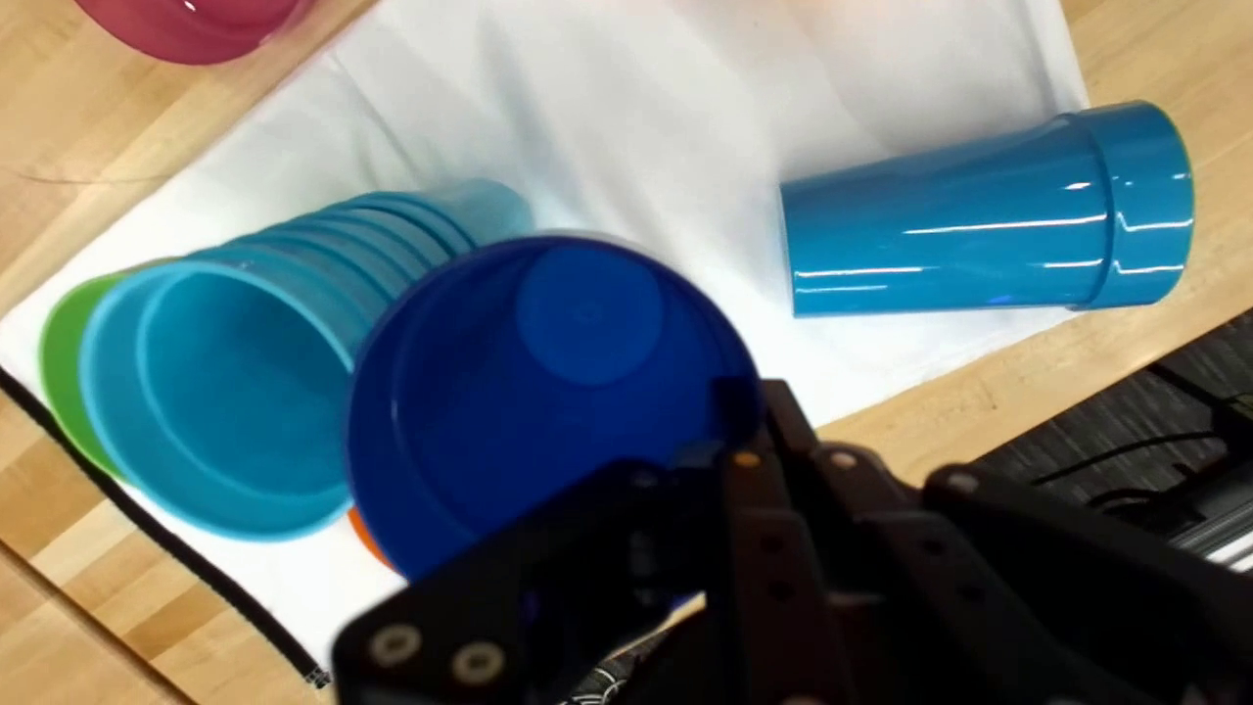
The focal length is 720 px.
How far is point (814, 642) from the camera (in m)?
0.076
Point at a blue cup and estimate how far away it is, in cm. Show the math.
Pixel: (1038, 216)
Endpoints: (980, 140), (1000, 305)
Size in pixels = √((1000 - 980)² + (305 - 140)²) = 166 px
Actual size ≈ 7.4 cm
Distance from the camera = focal length × actual size / size in pixels = 720 × 7.4 / 166 = 32.1 cm
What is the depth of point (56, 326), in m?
0.256
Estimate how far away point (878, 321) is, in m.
0.393
